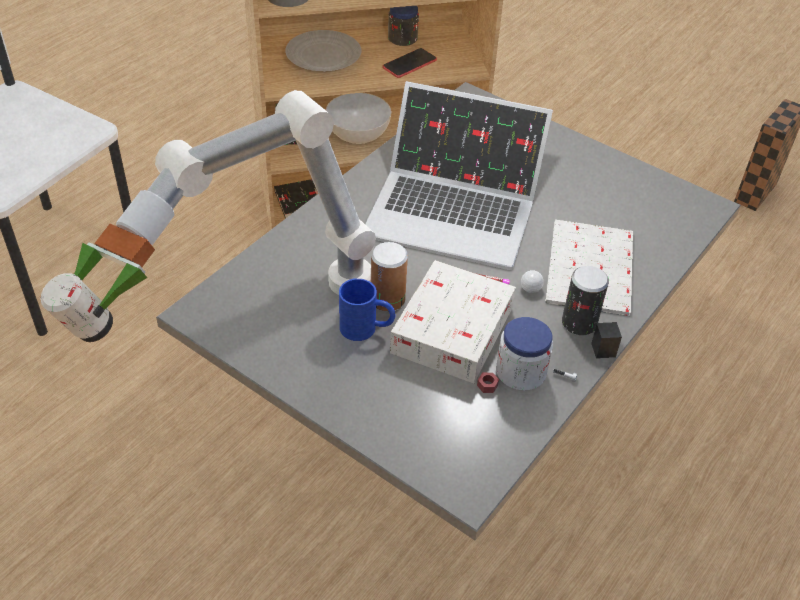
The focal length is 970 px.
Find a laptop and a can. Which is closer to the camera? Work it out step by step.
Laptop: at (461, 175), depth ~ 203.6 cm
Can: at (389, 274), depth ~ 172.5 cm
Comparison: 172.5 < 203.6
Closer: can
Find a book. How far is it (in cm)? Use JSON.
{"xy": [591, 251], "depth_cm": 191.8}
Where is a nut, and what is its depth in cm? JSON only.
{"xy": [489, 378], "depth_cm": 168.8}
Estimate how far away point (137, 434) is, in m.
2.466
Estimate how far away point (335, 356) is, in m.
1.721
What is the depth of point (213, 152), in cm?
149.9
